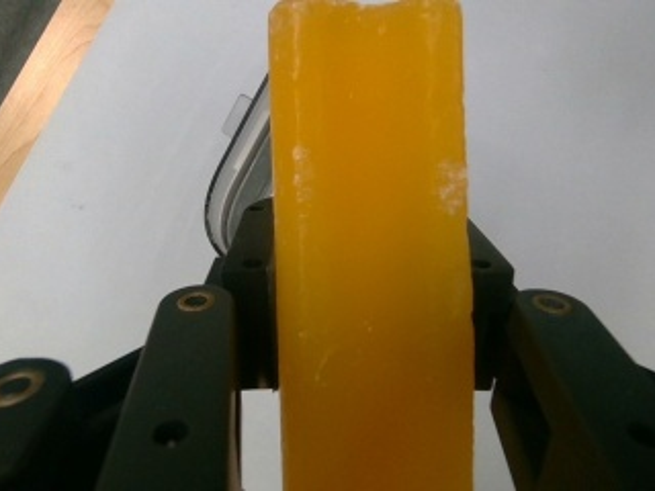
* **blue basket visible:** nope
* **the spot at pixel (482, 354) camera distance:** 85 millimetres
* **depth to the spot at pixel (584, 363):** 63 millimetres
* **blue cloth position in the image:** not visible
* **pixel of the soap-like block:** (373, 254)
